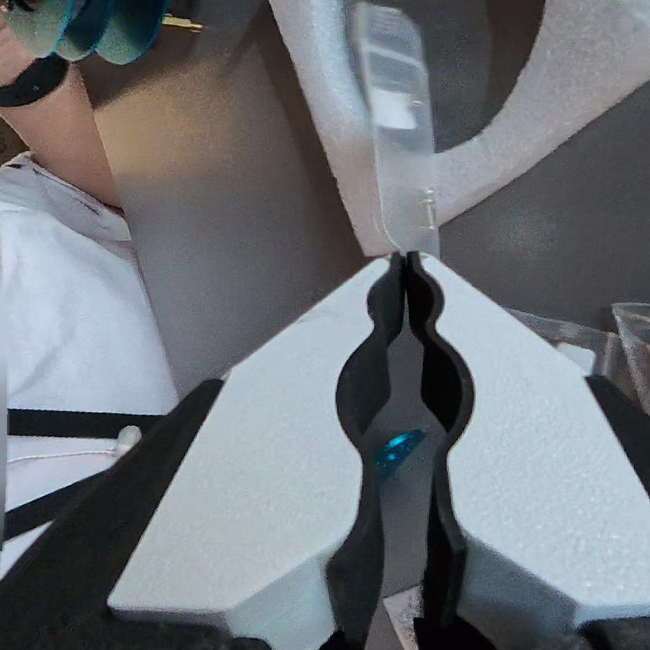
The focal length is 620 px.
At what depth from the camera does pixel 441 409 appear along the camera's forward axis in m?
0.11

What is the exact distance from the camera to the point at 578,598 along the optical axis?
62 millimetres

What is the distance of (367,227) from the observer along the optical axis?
20.0 cm

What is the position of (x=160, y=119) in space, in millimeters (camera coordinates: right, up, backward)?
(-83, 110, -343)

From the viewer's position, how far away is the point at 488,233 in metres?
0.18

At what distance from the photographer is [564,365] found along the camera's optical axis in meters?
0.09

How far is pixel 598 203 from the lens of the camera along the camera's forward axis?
14.5 centimetres

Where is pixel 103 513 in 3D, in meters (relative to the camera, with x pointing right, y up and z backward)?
(-0.025, -0.022, -0.080)

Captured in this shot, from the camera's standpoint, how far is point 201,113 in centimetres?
30.4

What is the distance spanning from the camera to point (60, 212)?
498 mm

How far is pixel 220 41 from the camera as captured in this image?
27.8cm

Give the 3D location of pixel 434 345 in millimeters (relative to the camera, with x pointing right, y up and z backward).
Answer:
(20, -3, -103)
